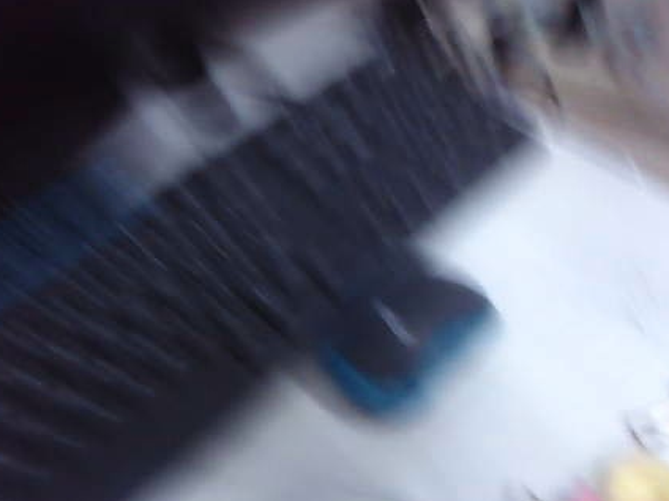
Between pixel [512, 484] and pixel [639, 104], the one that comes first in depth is pixel [512, 484].
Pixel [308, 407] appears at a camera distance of 34.2 centimetres.
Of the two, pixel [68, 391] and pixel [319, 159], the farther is pixel [319, 159].
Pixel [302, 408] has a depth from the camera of 34.2 centimetres.
